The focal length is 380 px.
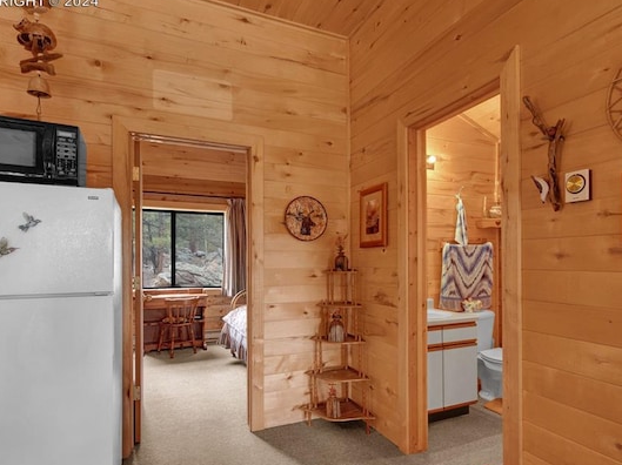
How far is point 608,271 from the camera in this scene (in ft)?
4.51

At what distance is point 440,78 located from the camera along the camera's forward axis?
90.5 inches

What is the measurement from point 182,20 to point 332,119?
128 cm

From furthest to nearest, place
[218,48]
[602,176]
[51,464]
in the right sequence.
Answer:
[218,48] > [51,464] > [602,176]

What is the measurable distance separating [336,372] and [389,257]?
1.07m

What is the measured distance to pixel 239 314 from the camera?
15.8 ft

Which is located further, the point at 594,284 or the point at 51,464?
the point at 51,464

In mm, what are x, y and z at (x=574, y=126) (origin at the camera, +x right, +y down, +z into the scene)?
(1070, -431, 1523)

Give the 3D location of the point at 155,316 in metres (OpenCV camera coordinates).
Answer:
(-2.25, 1.23, 5.68)

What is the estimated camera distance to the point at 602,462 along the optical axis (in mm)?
1363

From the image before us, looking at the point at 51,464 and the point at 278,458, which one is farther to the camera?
the point at 278,458

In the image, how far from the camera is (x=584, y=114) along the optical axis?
148 cm

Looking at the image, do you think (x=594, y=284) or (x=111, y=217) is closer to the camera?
(x=594, y=284)

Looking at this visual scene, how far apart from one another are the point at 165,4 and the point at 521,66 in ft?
7.86

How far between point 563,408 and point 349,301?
5.85 feet

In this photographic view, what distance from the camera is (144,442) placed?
2.72 meters

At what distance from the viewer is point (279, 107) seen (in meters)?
3.08

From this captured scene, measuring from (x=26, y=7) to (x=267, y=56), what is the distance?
1517mm

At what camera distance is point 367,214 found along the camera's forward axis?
9.72ft

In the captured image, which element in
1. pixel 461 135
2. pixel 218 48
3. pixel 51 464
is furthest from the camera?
pixel 461 135

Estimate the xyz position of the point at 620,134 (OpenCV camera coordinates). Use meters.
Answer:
(1.12, -0.36, 1.35)

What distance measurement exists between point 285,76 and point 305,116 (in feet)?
1.12

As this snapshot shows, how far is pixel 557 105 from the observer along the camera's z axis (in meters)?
1.59
